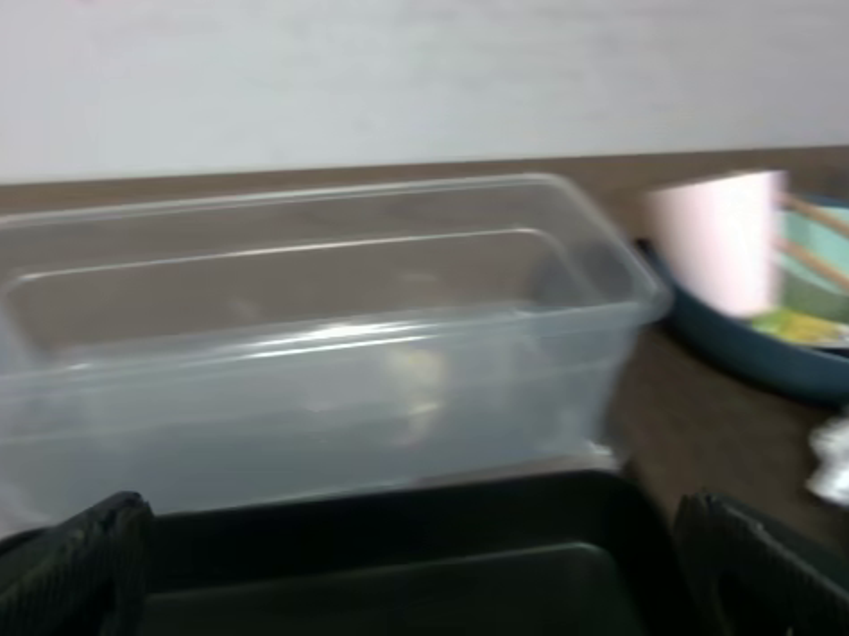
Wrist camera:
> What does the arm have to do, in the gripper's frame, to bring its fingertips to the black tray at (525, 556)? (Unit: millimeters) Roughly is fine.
51 millimetres to the right, 137 millimetres down, 113 millimetres forward.
